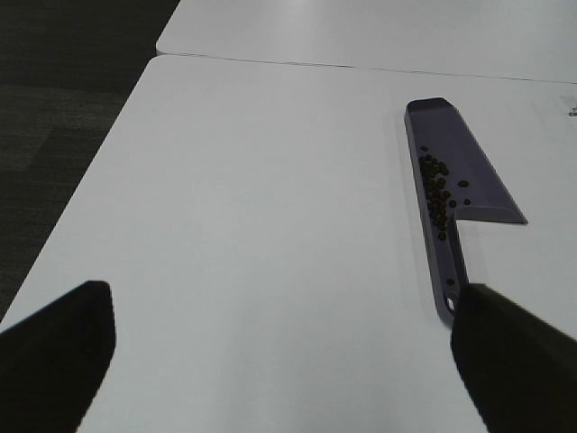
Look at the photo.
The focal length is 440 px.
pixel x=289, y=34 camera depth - 70.0cm
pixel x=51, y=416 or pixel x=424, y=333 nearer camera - pixel x=51, y=416
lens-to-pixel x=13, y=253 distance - 129.1cm
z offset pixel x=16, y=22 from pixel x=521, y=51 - 149.0cm
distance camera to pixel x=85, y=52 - 200.8cm
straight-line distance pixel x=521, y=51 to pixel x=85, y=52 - 187.6cm
